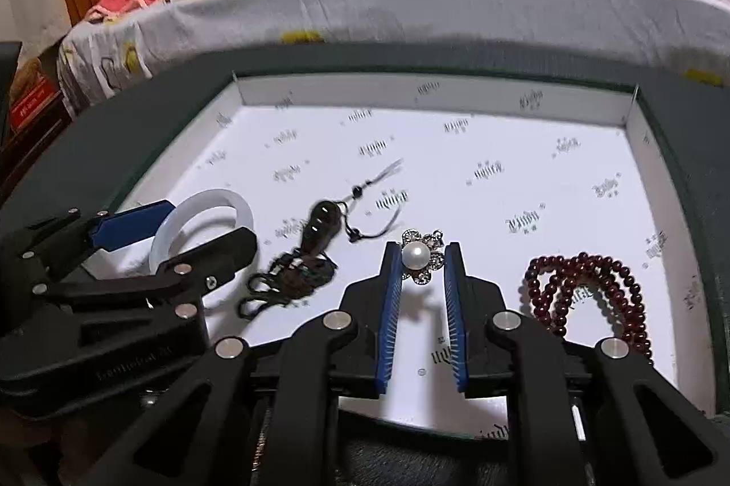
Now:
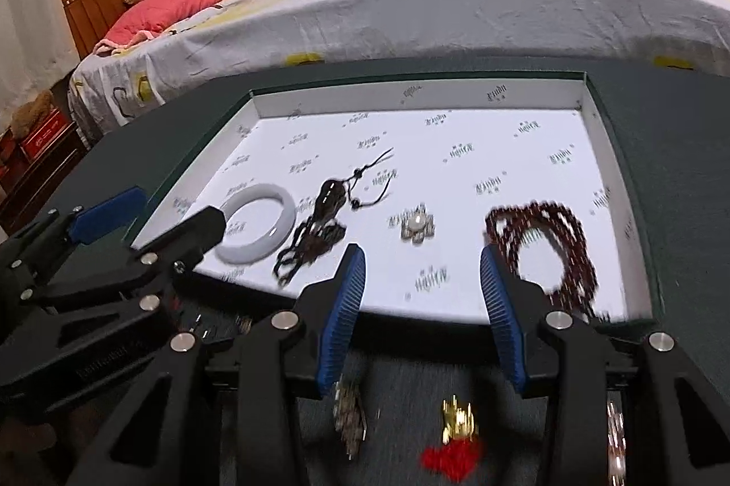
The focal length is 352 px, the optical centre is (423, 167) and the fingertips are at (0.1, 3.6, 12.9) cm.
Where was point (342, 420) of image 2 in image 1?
out of view
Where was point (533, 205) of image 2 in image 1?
[583, 258]
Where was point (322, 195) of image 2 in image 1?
[312, 222]
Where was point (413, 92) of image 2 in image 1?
[430, 89]
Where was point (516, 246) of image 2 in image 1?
[562, 308]
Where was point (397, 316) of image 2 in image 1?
[402, 426]
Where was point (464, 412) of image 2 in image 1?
out of view
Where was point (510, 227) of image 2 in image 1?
[554, 283]
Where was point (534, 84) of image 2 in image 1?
[576, 94]
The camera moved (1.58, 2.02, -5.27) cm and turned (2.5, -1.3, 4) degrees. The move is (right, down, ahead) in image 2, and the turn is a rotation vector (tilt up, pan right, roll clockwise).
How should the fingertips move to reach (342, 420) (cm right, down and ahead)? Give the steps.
Match in image 1: out of view, so can't triangulate
Depth by eye: about 12.6 cm
Right of the camera: about -3.7 cm
Down from the camera: about 11.6 cm
From the fingertips = (right, down, depth) - fingertips = (-3.7, 11.6, 12.6) - (0.1, 3.6, 12.9) = (-3.8, 8.0, -0.3) cm
If I closed now, would that point be between the fingertips? no
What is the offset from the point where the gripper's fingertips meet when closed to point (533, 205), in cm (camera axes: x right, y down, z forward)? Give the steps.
Match in image 1: (583, 258)
Lens distortion: too large to triangulate
Depth by eye: about 19.4 cm
Right of the camera: about 6.3 cm
Down from the camera: about 2.2 cm
From the fingertips = (right, down, depth) - fingertips = (6.3, 2.2, 19.4) - (0.1, 3.6, 12.9) = (6.2, -1.4, 6.5) cm
If I closed now, would that point be between the fingertips? no
